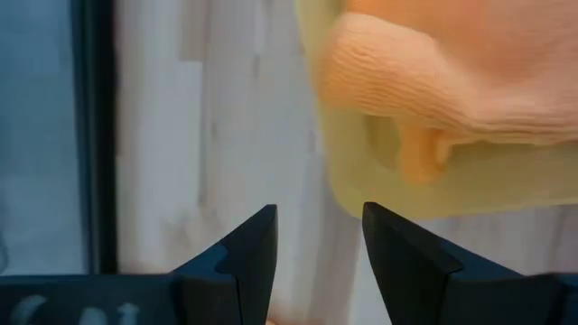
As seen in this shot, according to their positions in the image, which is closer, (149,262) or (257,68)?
(257,68)

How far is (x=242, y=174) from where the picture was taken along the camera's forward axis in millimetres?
217

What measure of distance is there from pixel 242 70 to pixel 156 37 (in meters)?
0.08

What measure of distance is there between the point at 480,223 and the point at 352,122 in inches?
3.62

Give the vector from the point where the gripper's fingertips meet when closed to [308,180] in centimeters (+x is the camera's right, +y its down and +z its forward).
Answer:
(0.1, -0.9, 8.8)

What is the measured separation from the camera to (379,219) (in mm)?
90

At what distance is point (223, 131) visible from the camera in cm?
21.8

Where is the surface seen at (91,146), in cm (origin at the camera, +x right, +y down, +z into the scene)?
(-17.6, -1.7, 25.5)

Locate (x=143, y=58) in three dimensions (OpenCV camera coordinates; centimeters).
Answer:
(-12.2, -8.8, 23.8)

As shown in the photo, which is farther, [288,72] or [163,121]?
[163,121]

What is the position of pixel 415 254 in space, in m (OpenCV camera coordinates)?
(0.029, 0.021, 0.069)

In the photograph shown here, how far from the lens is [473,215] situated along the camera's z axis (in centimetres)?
16.2

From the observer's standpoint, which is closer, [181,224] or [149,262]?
[181,224]

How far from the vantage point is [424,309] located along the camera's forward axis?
6.6 cm

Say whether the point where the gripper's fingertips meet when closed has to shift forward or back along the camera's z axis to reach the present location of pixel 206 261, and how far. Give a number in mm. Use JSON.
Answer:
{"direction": "back", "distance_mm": 46}

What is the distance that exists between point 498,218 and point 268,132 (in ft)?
0.48

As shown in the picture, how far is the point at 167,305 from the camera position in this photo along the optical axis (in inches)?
1.41

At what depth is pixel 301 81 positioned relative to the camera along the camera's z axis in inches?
7.51

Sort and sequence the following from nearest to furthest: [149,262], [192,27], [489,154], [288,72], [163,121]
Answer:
[489,154] → [288,72] → [192,27] → [163,121] → [149,262]

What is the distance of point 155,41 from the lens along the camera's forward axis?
0.759 ft

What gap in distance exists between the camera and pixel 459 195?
0.536 feet

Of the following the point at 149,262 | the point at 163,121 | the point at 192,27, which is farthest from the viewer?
the point at 149,262

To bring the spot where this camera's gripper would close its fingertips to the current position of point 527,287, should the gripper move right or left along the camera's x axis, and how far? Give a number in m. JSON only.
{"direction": "right", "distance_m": 0.022}

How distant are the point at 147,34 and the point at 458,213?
25.8cm

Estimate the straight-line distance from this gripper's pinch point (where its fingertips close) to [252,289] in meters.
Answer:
0.05

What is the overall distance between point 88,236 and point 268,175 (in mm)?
194

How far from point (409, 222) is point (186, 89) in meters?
0.20
